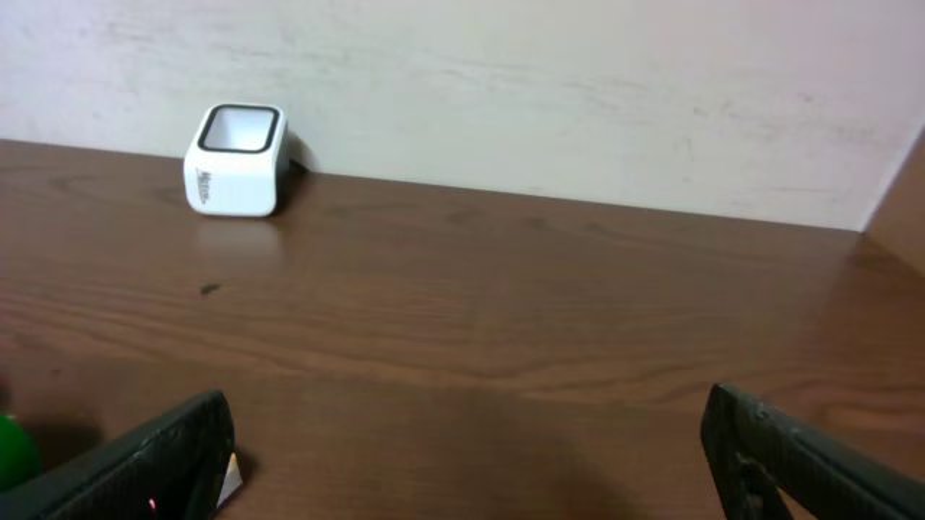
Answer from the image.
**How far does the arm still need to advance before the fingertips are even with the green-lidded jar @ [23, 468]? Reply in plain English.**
Projected onto the approach axis, the distance from the fingertips to the green-lidded jar @ [23, 468] comes to 80mm.

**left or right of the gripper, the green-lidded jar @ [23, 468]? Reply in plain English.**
To center on the green-lidded jar @ [23, 468], the arm must translate left.

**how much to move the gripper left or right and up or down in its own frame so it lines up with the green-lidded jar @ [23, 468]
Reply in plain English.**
The sideways and vertical offset from the gripper's axis to the green-lidded jar @ [23, 468] is 198mm left and 104mm down.

